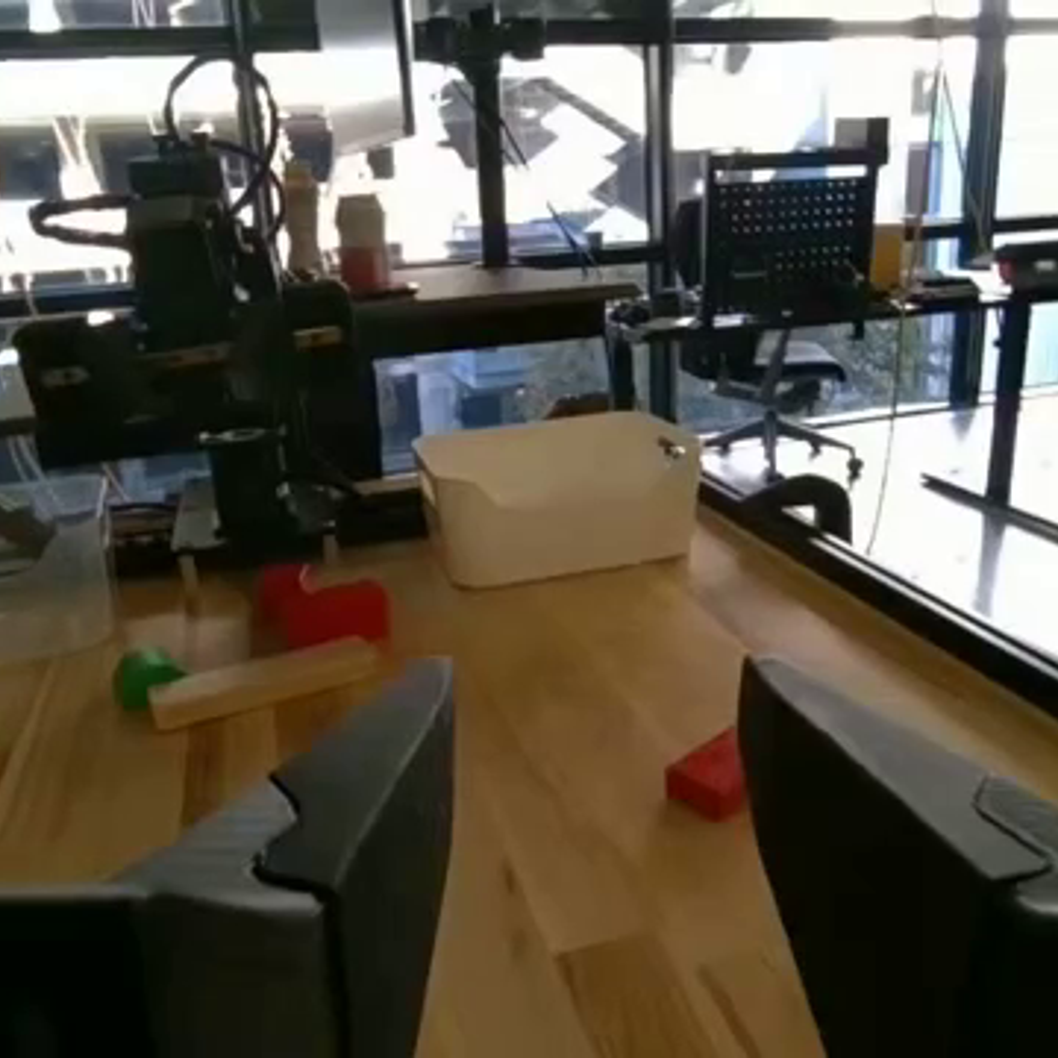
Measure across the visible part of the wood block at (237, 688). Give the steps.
Actual size ~ 12.3 cm
Edges: (151, 710), (373, 654)
Size in the image = sqrt((373 - 151)**2 + (710 - 654)**2) = 229 px
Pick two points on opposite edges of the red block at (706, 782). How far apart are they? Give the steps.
Actual size ~ 3.2 cm
Edges: (697, 747), (715, 818)
Size in the image = sqrt((715 - 697)**2 + (818 - 747)**2) = 73 px
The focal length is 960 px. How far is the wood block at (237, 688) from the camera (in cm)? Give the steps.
Distance from the camera = focal length * actual size / size in the image = 960 * 12.3 / 229 = 51.6 cm
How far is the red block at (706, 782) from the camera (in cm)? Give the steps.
Distance from the camera = focal length * actual size / size in the image = 960 * 3.2 / 73 = 42.1 cm
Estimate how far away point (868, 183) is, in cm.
248.6
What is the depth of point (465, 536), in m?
0.65
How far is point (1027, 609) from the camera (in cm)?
261.4
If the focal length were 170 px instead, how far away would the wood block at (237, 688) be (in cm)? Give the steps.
Distance from the camera = focal length * actual size / size in the image = 170 * 12.3 / 229 = 9.1 cm
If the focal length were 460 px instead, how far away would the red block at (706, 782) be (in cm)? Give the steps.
Distance from the camera = focal length * actual size / size in the image = 460 * 3.2 / 73 = 20.2 cm
